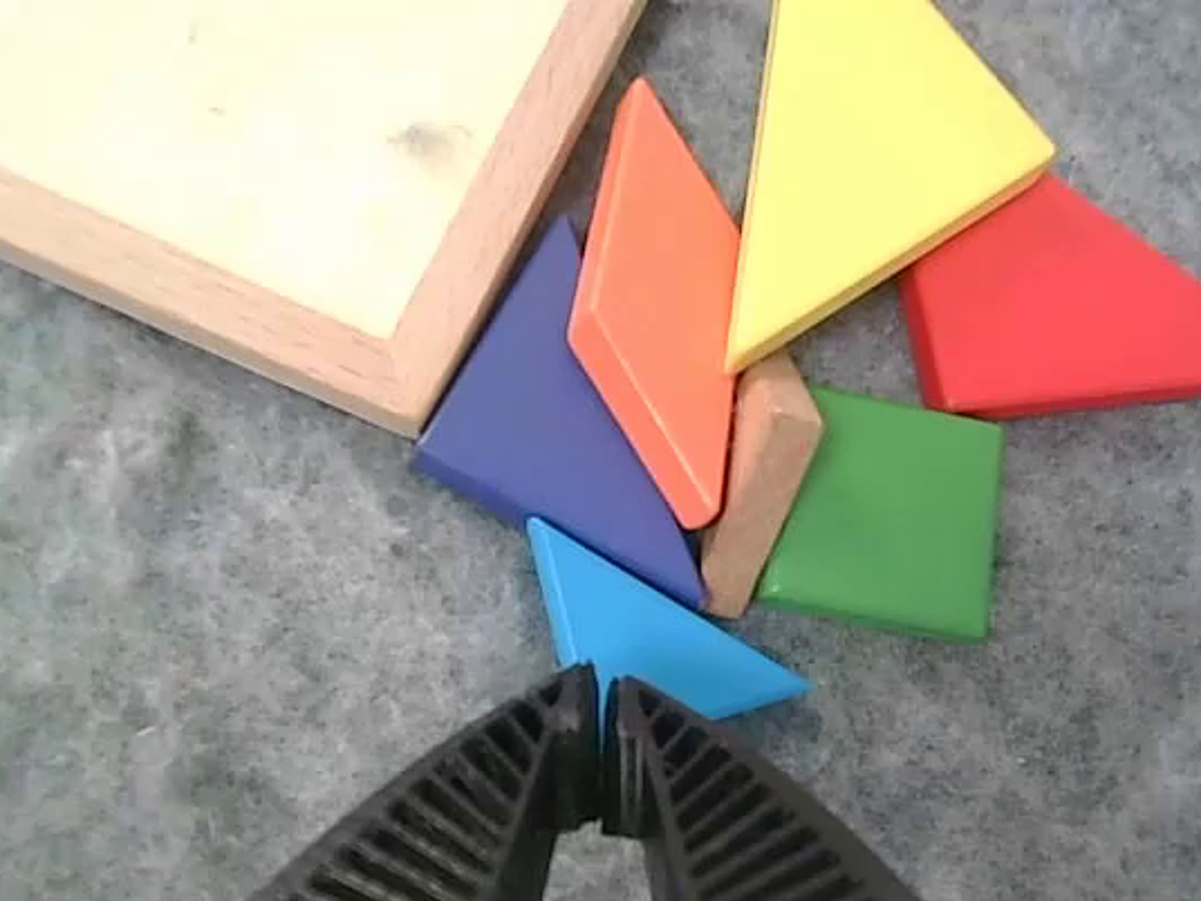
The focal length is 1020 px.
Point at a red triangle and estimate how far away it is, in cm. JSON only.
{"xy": [1047, 312], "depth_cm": 17.2}
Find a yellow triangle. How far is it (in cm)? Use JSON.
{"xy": [892, 140], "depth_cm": 16.7}
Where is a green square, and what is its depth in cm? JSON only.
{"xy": [888, 539], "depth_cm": 15.9}
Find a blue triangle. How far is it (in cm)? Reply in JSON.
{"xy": [615, 621], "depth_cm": 14.5}
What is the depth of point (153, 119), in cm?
16.1
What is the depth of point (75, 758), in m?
0.14
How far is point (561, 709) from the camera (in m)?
0.12
